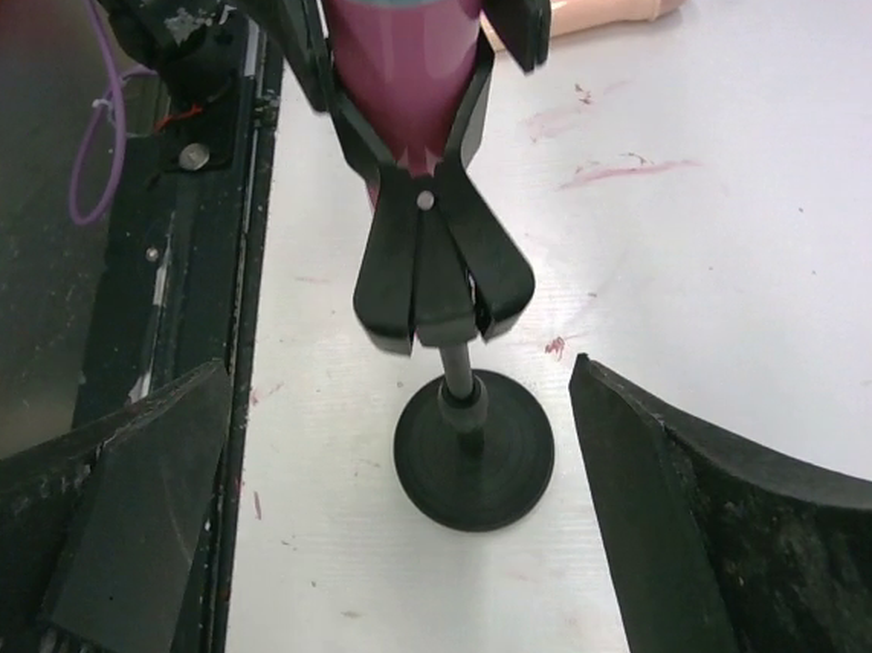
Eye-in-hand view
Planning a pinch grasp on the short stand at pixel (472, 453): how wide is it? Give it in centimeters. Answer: I'd say 11.0 cm.
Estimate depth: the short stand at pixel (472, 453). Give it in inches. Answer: 15.9 in from the camera.
